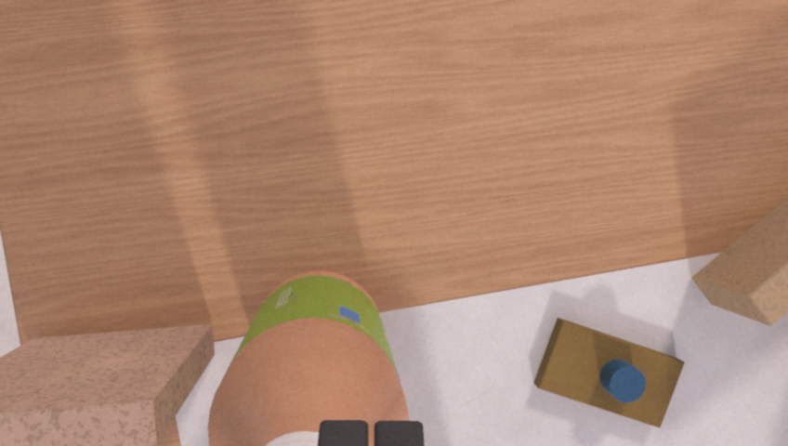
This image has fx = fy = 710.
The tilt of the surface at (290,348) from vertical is 27°.
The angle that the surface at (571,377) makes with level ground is 0°.
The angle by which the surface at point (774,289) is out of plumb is 90°.
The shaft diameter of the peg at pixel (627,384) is 1.8 cm.
